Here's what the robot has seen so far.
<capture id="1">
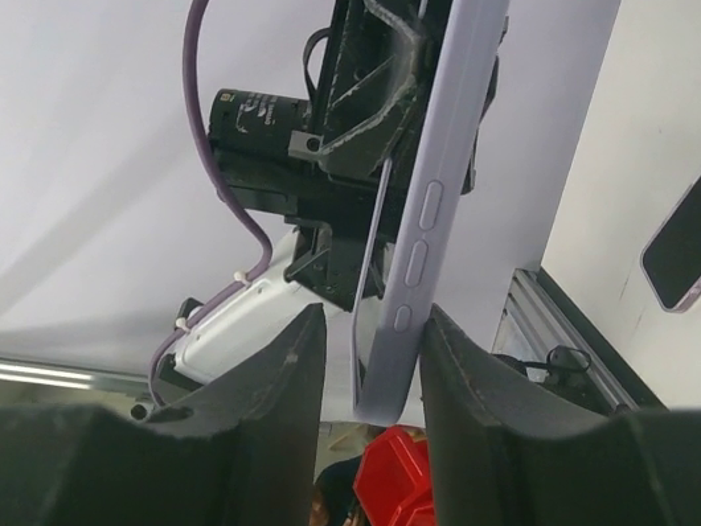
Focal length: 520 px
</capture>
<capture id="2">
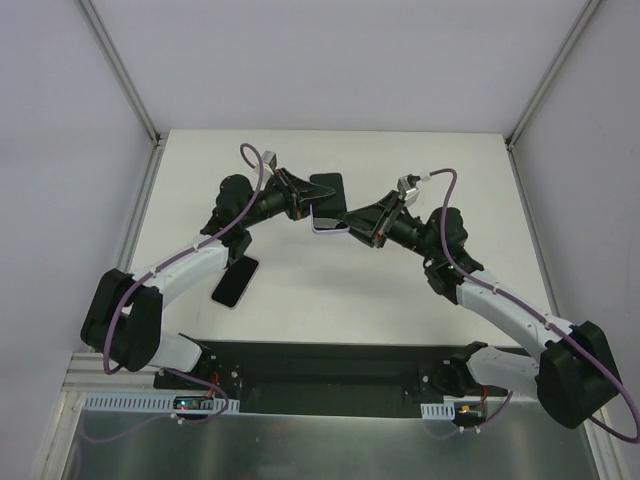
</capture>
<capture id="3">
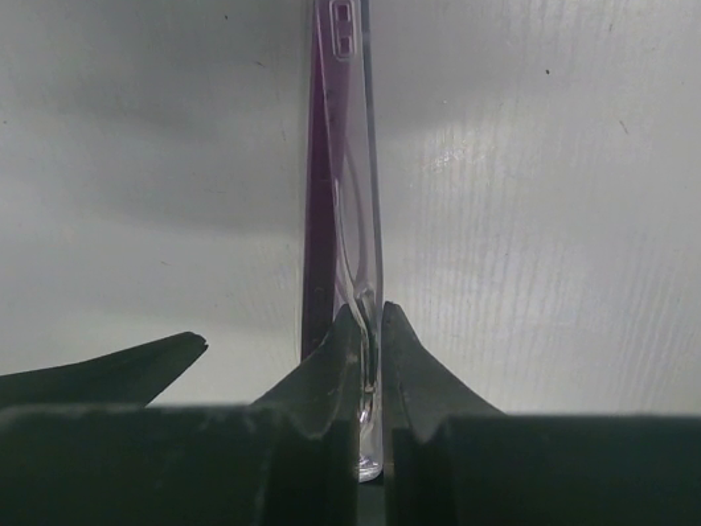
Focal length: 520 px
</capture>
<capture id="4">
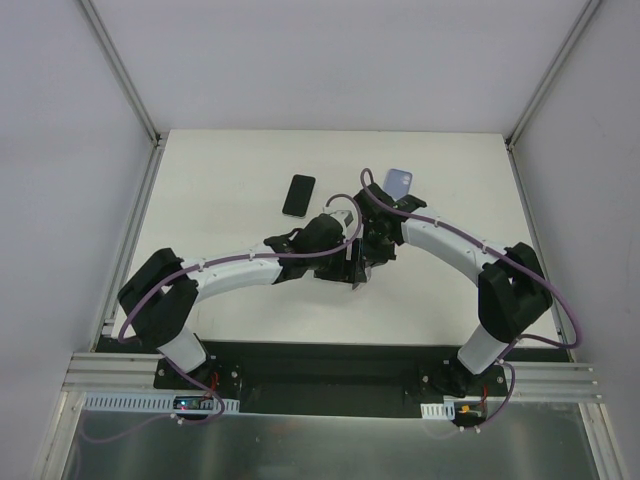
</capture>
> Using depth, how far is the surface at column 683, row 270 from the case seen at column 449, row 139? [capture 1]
15.8 inches.
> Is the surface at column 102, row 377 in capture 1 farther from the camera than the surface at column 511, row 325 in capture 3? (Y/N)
Y.
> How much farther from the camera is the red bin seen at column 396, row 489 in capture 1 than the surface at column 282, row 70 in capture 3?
28.3 inches.
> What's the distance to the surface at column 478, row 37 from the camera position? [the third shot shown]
6.5 inches.
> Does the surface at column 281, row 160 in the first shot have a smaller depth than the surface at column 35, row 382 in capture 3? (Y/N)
N.
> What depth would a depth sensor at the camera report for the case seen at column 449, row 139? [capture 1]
4.3 inches.
